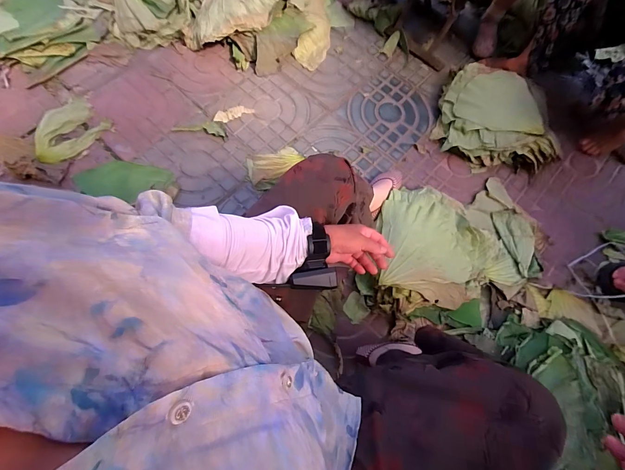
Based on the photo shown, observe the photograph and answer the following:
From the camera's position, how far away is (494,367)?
400mm

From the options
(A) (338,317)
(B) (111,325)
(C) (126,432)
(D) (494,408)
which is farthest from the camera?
(A) (338,317)

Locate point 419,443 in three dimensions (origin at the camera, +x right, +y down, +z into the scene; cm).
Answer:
(12.3, 24.0, 35.2)

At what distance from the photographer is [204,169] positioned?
95.5cm

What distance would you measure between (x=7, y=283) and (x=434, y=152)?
107.9 centimetres

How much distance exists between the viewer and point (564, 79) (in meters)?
1.187

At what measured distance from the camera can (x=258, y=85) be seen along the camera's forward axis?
1.075 metres

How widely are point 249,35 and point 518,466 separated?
4.254ft

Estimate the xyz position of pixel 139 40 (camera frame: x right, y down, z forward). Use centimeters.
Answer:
(-63.1, -70.9, 111.0)

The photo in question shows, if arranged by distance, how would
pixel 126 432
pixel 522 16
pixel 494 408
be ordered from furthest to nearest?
pixel 522 16
pixel 494 408
pixel 126 432

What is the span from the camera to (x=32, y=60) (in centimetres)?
103.3

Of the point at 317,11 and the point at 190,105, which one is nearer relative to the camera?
the point at 190,105

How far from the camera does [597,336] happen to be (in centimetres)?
84.3

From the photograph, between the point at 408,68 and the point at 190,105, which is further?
the point at 408,68

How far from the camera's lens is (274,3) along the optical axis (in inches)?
42.43

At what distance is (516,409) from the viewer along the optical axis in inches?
13.70

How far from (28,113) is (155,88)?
397 millimetres

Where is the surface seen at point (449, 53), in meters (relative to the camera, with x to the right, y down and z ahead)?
(0.526, -0.697, 1.170)

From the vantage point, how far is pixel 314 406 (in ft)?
0.798

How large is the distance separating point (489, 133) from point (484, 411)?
90.8 cm

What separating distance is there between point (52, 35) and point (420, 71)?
130.7 cm

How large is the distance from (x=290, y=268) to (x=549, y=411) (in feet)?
1.169

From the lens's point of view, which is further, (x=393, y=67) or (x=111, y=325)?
(x=393, y=67)
